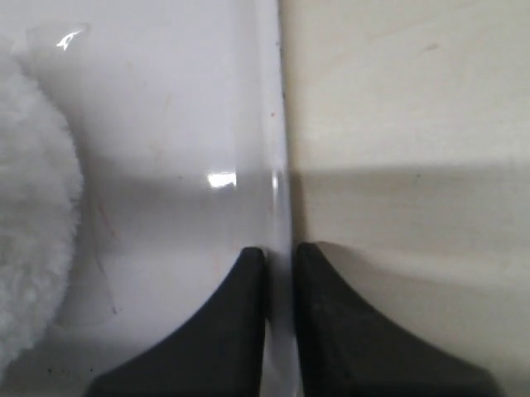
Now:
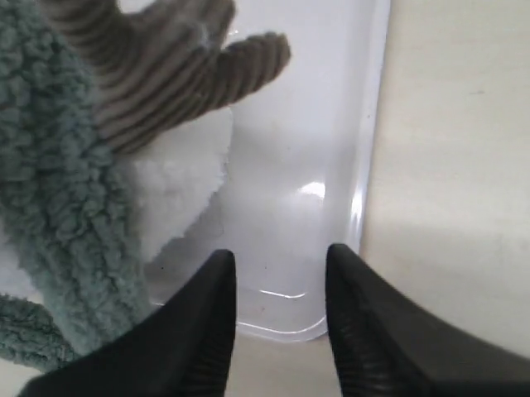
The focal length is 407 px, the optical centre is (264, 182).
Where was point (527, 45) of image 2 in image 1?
out of view
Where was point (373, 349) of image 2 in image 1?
on the gripper
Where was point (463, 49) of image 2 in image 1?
out of view
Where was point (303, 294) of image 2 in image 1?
hidden
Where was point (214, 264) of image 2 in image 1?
on the gripper
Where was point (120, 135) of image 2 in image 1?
out of view
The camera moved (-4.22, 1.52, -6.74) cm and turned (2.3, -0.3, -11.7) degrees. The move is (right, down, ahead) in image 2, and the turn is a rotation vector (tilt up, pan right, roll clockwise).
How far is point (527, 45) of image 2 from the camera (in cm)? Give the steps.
Same point in image 1: out of view, so can't triangulate
Depth by eye ≈ 18.0 cm
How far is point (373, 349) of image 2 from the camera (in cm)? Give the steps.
Same point in image 1: it moves with the camera, so can't triangulate
Depth by eye ≈ 7.2 cm
